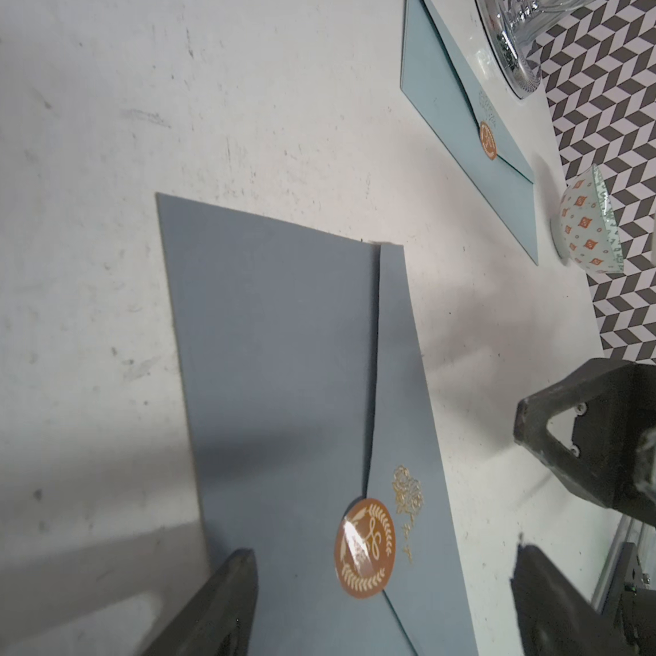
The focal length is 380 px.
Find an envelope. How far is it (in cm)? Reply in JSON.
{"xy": [439, 82], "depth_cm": 28.2}
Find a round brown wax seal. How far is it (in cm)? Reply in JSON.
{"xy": [366, 530], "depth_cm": 14.2}
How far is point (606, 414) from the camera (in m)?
0.181
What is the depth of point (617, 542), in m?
0.395
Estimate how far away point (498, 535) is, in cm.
21.7
